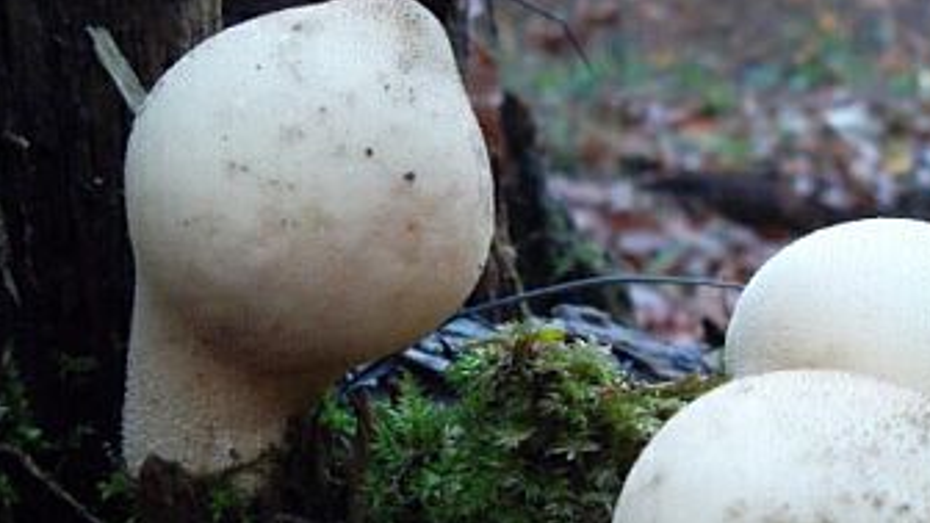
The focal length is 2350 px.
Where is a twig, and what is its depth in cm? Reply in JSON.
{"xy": [596, 283], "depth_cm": 23.9}
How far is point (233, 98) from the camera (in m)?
0.190
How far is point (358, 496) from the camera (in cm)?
21.3
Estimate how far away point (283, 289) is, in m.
0.190
